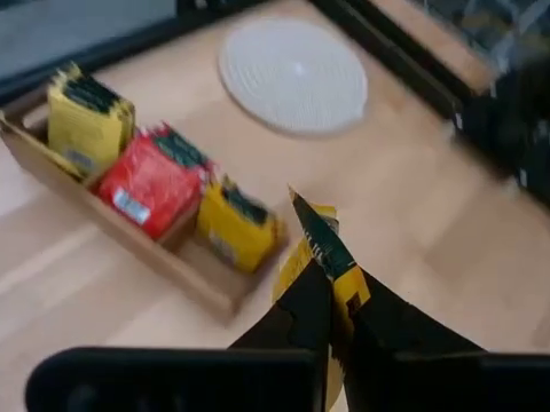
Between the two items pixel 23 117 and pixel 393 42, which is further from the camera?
pixel 393 42

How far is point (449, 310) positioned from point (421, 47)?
377mm

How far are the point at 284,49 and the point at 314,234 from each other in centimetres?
43.1

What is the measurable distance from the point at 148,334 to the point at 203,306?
0.048m

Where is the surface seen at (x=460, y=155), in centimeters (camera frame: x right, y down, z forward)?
(24.3, -6.7, 48.1)

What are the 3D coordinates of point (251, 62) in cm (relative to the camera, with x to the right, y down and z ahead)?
(-2.9, -17.6, 45.6)

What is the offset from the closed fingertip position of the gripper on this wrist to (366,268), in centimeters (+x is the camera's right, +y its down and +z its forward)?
(7.9, 4.3, 26.3)

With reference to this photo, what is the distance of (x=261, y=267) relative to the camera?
32.5cm

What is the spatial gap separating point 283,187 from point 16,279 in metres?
0.247

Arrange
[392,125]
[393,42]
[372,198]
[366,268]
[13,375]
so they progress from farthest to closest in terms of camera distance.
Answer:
[393,42] > [392,125] > [372,198] > [366,268] > [13,375]

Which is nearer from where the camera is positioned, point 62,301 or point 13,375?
point 13,375

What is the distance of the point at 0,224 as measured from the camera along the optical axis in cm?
30.8

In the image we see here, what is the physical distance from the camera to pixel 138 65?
0.418m

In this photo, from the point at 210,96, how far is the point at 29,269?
0.249 m

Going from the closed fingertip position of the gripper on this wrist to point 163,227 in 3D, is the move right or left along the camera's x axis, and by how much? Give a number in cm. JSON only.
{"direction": "left", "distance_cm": 10.1}

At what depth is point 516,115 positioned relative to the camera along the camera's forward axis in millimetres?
443

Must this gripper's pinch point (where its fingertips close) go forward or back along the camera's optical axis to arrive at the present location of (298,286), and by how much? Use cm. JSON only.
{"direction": "back", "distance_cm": 2.7}

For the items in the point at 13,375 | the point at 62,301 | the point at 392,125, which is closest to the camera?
the point at 13,375

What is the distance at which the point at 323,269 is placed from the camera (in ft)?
0.304

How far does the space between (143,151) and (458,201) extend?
14.16 inches

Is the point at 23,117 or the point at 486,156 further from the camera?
the point at 486,156

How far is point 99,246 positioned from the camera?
0.320 meters

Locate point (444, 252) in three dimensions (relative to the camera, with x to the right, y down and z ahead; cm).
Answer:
(18.6, 5.1, 40.4)

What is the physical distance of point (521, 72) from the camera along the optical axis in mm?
433

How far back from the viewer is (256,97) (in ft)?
1.422

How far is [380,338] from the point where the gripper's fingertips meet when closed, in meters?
0.047

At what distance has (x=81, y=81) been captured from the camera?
0.297 m
